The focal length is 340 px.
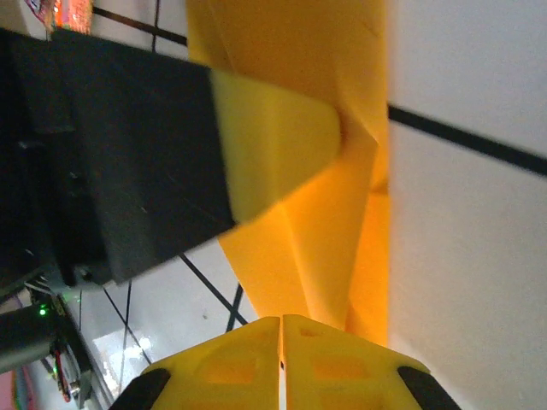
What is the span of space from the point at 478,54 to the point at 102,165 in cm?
8.5

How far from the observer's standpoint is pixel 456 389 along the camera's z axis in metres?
0.086

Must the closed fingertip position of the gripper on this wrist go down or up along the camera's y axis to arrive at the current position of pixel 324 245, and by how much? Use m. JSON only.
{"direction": "up", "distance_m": 0.023}

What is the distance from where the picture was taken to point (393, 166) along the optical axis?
90 millimetres

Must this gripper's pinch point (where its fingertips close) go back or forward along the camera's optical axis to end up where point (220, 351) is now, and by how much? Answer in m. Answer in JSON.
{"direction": "back", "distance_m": 0.023}

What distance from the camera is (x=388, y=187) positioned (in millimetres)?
91

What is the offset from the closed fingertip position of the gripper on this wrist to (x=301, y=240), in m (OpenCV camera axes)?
(0.007, -0.024, 0.021)

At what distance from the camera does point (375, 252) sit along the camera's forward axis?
0.317 feet

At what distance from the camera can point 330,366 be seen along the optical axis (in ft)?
0.234

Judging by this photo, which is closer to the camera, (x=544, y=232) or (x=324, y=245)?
(x=544, y=232)

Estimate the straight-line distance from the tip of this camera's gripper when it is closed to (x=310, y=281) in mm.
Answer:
26

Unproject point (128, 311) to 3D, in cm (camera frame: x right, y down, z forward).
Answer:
(-10.5, 7.5, 24.4)

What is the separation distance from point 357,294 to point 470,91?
0.204 ft

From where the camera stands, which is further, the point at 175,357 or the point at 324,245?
the point at 324,245

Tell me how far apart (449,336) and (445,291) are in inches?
0.46

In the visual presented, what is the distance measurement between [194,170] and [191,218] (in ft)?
0.036

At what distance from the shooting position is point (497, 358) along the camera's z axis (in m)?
0.078

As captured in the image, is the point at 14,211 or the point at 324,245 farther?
the point at 324,245

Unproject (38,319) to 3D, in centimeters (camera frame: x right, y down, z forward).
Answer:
(-25.9, 12.2, 37.0)

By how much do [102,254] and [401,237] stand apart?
0.079 meters

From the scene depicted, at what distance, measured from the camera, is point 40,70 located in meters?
0.075

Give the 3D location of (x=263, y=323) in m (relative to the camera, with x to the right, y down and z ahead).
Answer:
(-0.002, 0.028, 0.084)

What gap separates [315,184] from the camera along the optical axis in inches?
4.18

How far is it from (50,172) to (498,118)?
104 mm

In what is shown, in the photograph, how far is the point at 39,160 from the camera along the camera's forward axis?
0.263 feet
